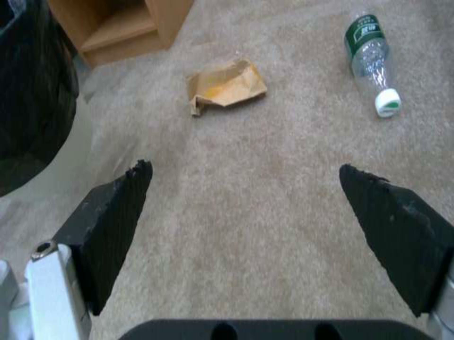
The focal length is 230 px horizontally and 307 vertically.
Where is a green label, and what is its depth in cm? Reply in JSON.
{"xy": [364, 29], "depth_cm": 39.6}
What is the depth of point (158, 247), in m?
0.40
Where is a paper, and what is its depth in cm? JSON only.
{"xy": [232, 83], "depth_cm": 48.9}
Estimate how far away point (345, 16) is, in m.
0.54
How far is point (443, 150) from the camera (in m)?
0.32
